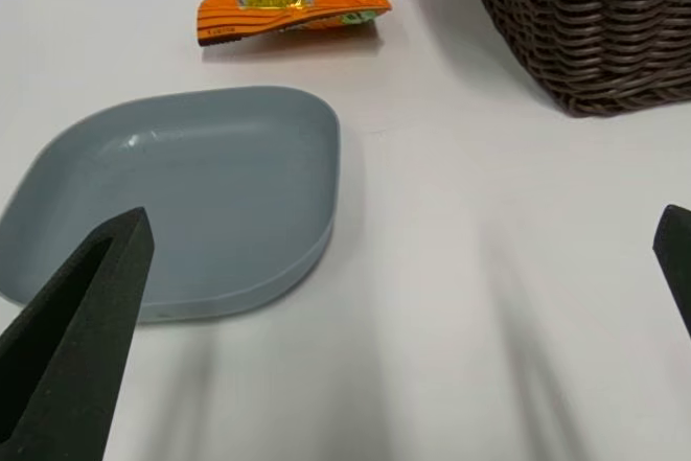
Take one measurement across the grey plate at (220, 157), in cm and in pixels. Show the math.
Actual size ≈ 13.8 cm
Edges: (1, 217), (336, 195)
Apparent size = √((336 − 1)² + (217 − 195)²) = 336 px
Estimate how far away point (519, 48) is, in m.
0.341
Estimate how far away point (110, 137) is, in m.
0.326
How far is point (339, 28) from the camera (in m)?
0.413
